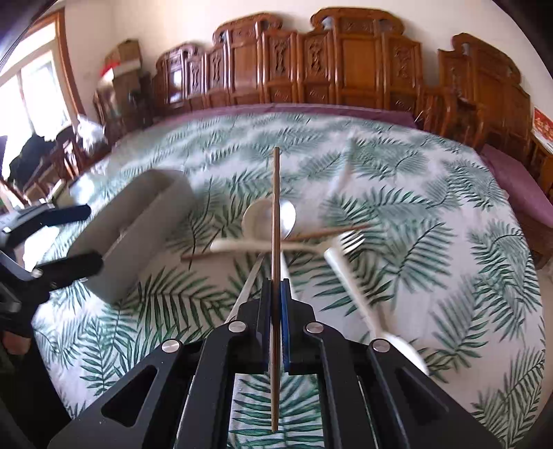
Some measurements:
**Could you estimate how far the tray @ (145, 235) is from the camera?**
0.221 metres

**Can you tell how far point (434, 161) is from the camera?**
0.312 metres

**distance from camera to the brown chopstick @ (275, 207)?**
0.146 metres

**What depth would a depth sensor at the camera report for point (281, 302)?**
0.102 metres

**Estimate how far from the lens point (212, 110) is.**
1.261 metres

